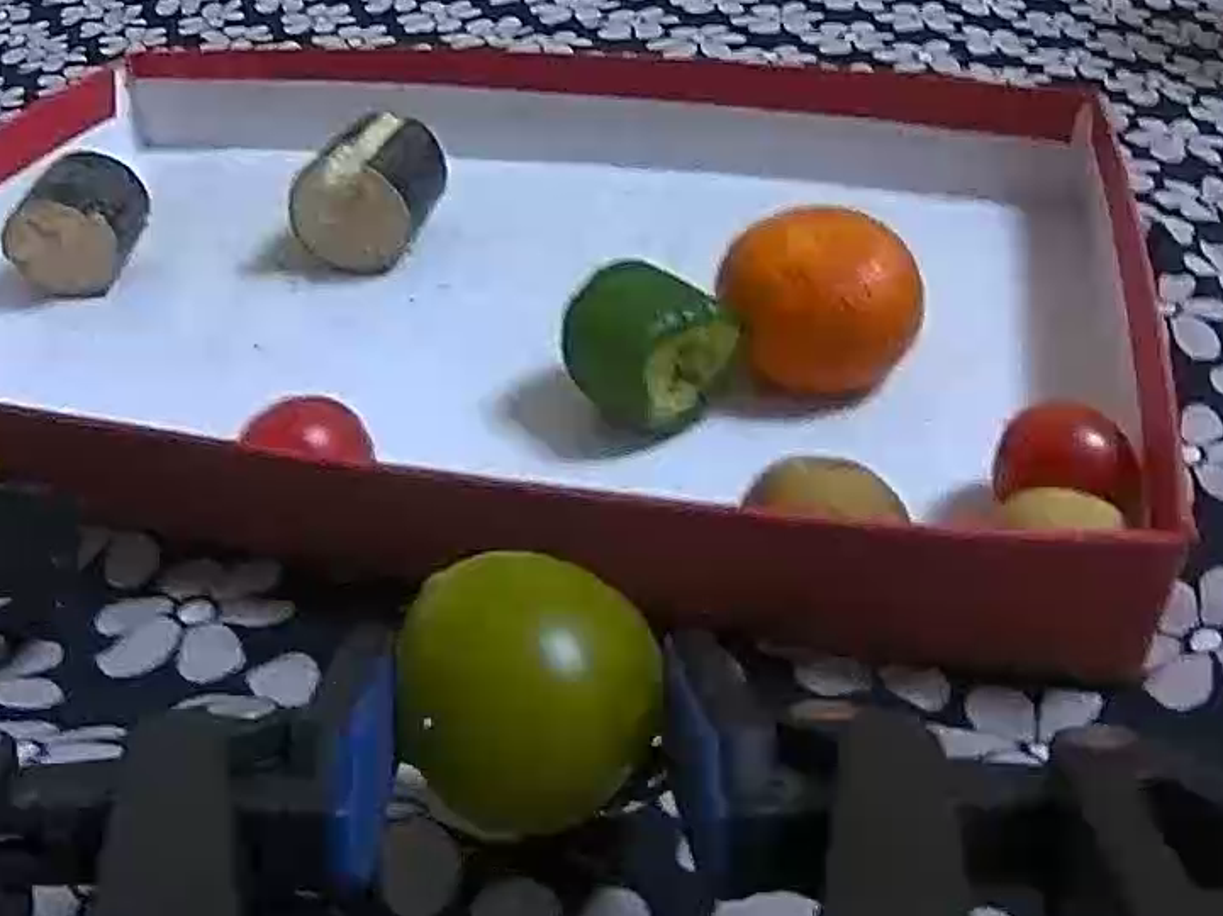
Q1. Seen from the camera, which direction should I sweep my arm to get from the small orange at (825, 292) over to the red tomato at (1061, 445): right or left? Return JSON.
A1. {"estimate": "right"}

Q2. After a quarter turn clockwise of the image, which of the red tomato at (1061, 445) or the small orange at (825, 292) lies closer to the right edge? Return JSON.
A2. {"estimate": "the small orange"}

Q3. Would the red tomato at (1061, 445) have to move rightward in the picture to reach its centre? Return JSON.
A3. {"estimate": "no"}

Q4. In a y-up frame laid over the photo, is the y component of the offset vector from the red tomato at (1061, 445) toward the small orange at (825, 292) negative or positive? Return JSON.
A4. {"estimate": "positive"}

